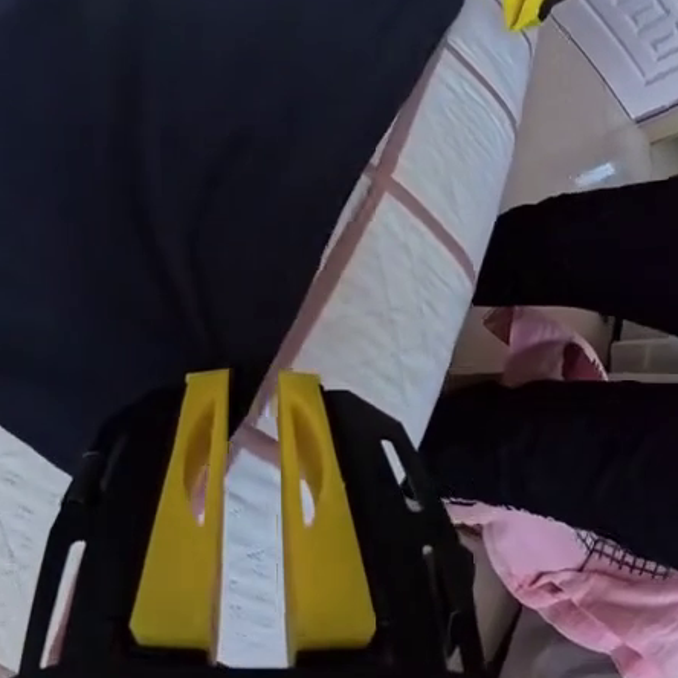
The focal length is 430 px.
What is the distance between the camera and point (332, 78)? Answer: Looks like 9.1 inches.
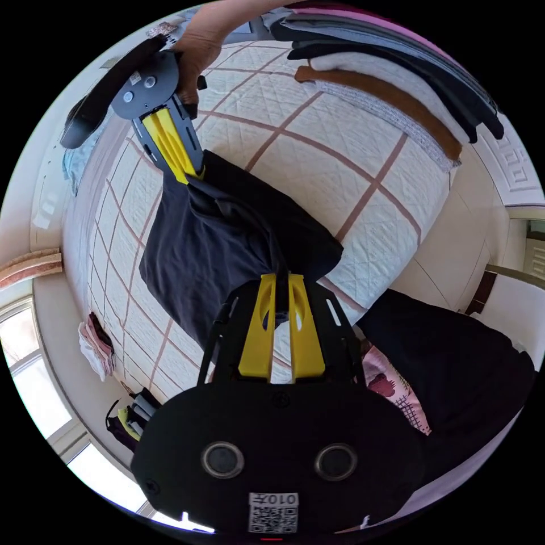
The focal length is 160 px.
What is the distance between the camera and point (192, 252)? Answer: Looks like 10.2 inches.
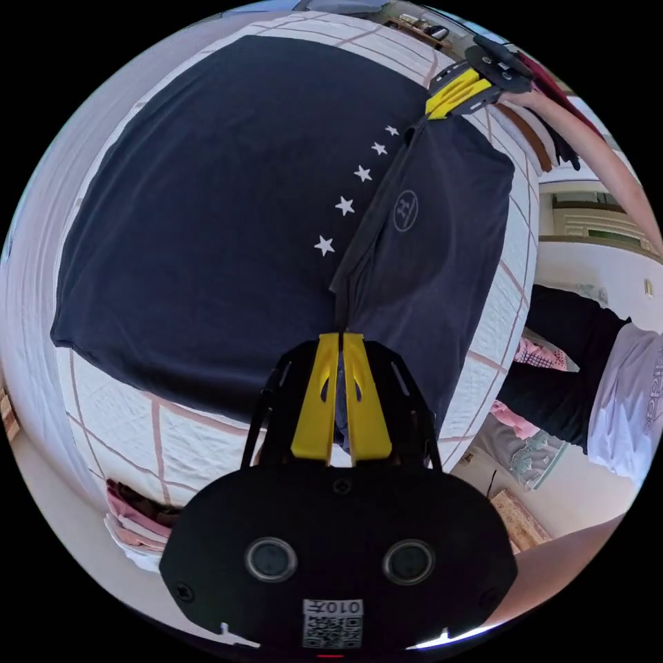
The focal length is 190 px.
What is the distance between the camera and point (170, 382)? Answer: Looks like 5.2 inches.
